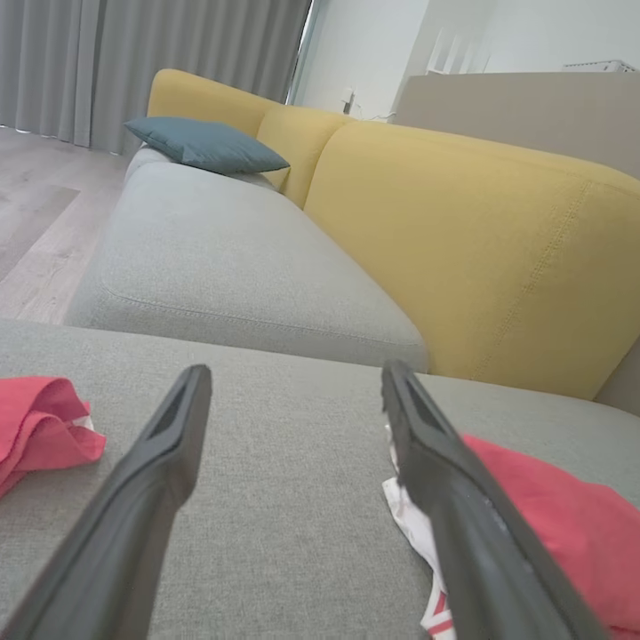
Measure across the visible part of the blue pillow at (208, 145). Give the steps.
Real span ≈ 66.7 cm
Edge pixels: (124, 124), (288, 165)
Span in the image = √((288 - 124)² + (165 - 124)²) = 169 px
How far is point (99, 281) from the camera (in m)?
0.59
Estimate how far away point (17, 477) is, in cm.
22.6
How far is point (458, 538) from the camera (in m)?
0.07
